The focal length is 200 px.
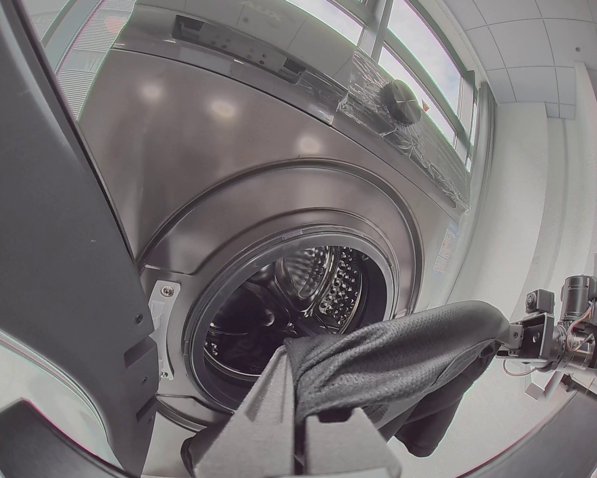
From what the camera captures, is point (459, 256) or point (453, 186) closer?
point (453, 186)

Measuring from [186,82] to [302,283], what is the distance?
556 mm

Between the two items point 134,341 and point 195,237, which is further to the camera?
point 195,237

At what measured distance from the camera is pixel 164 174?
13.5 centimetres

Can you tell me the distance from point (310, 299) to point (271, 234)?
0.49 metres

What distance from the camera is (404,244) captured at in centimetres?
29.2

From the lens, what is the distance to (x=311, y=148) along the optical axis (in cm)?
18.0

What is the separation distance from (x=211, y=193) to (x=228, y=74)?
0.334 ft

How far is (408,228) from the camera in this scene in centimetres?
28.2

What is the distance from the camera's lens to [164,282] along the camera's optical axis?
6.35 inches

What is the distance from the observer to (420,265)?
1.057ft

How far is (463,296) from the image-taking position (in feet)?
5.80

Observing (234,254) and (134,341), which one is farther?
(234,254)

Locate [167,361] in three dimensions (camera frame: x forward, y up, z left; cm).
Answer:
(17.5, -13.5, 14.4)

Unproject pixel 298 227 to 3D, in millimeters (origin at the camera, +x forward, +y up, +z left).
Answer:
(204, 11, 0)

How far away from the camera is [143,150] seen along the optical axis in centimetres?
12.3

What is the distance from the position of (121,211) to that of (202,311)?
117mm

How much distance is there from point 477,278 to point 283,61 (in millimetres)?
2527

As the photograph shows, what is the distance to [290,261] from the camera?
557mm

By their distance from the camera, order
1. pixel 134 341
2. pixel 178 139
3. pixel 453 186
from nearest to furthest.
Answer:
pixel 134 341 < pixel 178 139 < pixel 453 186

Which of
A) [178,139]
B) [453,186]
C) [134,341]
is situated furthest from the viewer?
[453,186]

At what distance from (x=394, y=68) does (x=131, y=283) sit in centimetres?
179.9

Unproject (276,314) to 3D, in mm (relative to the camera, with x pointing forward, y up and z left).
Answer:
(580, -226, 66)
